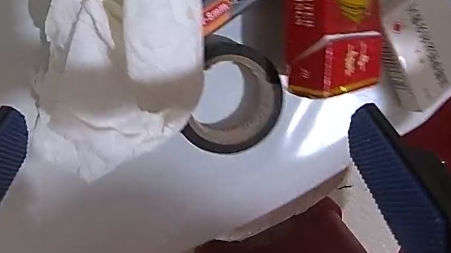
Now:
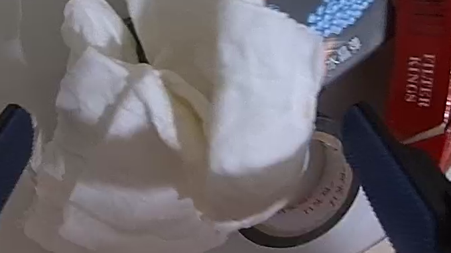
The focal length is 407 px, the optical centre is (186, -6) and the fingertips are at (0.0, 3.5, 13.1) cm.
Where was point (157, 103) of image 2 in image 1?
[98, 14]
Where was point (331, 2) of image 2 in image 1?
out of view
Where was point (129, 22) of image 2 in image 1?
out of view
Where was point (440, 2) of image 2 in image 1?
out of view
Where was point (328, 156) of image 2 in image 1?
[258, 81]
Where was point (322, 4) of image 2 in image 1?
out of view
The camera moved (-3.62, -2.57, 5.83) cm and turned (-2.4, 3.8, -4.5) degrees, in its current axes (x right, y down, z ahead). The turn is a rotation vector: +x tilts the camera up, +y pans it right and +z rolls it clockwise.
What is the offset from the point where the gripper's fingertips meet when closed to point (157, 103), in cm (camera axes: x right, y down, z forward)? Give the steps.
In image 1: (98, 14)
Lens distortion: small
Without the rotation = (98, 14) rotated by (2.4, -3.8, 4.5) degrees = (69, -11)
Parallax in y = -11 - 103 = -114 px
Pixels from centre = -11 - (-6) = -5 px
Depth = (focal length × move down - pixels from centre × move ahead) / parallax = (407 × (-2.57) - (-5) × 5.83) / (-114) = (-1045.99 - (-29.15)) / (-114) = -1016.84 / (-114) = 8.9 cm
Right of the camera = (x - centre x) × depth / focal length = (157 - 186) × 8.9 / 407 = -0.6 cm
Down from the camera = (y - centre y) × depth / focal length = (103 - (-6)) × 8.9 / 407 = 2.4 cm
From the fingertips = (right, down, depth) - fingertips = (-0.6, 2.4, 8.9) - (0.0, 3.5, 13.1) = (-0.6, -1.1, -4.2) cm
If I closed now, would that point be between the fingertips? no
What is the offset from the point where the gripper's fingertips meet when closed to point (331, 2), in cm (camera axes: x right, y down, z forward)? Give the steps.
In image 1: out of view, so can't triangulate
Depth by eye ≈ 12.2 cm
Right of the camera ≈ 4.6 cm
Down from the camera ≈ 0.3 cm
From the fingertips = (right, down, depth) - fingertips = (4.6, 0.3, 12.2) - (0.0, 3.5, 13.1) = (4.6, -3.2, -0.9) cm
If I closed now, would that point be between the fingertips? no
